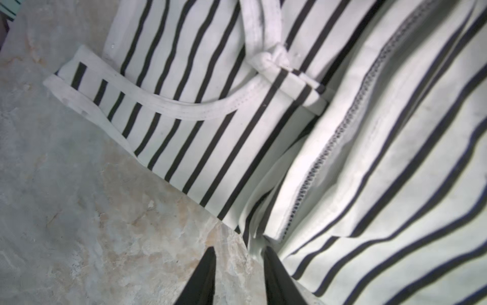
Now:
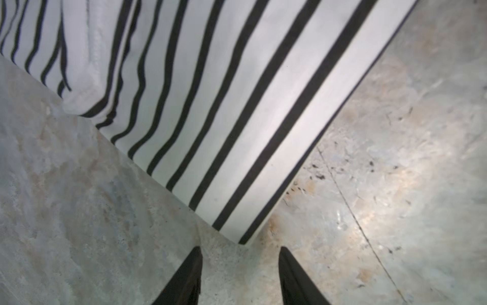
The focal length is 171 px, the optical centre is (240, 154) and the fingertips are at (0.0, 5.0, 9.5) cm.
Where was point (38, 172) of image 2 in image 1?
[119, 252]
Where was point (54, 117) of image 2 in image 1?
[157, 211]
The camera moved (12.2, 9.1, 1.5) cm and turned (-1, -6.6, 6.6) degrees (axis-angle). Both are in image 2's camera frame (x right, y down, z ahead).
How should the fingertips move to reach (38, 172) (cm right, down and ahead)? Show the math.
Same point in image 1: (119, 252)
Lens distortion: small
With the camera's turn undone = (119, 252) rotated by (1, 6.6, -6.6) degrees = (158, 253)
Shift in x = 158 − 38 = 120 px
Pixels from centre = 158 − 240 = -82 px
Depth = (focal length × move right − pixels from centre × move ahead) / shift = (171 × 12.2 − (-82) × 1.5) / 120 = (2086.2 − (-123)) / 120 = 2209.2 / 120 = 18.4 cm
Right of the camera ≈ -21.9 cm
Down from the camera ≈ 1.7 cm
Offset = (right, down, depth) − fingertips = (-21.9, 1.7, 18.4) − (0.0, 5.0, 9.5) = (-21.9, -3.3, 8.9) cm
Would the fingertips close on that exact spot? no
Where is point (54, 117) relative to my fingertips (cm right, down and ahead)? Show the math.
Same point in image 1: (157, 211)
Lens distortion: small
With the camera's turn undone = (157, 211) rotated by (1, 6.6, -6.6) degrees = (187, 213)
Shift in x = 187 − 54 = 133 px
Pixels from centre = 187 − 240 = -53 px
Depth = (focal length × move right − pixels from centre × move ahead) / shift = (171 × 12.2 − (-53) × 1.5) / 133 = (2086.2 − (-79.5)) / 133 = 2165.7 / 133 = 16.3 cm
Right of the camera = (x − centre x) × depth / focal length = (54 − 240) × 16.3 / 171 = -17.7 cm
Down from the camera = (y − centre y) × depth / focal length = (117 − 154) × 16.3 / 171 = -3.5 cm
Offset = (right, down, depth) − fingertips = (-17.7, -3.5, 16.3) − (0.0, 5.0, 9.5) = (-17.7, -8.5, 6.8) cm
Would the fingertips close on that exact spot? no
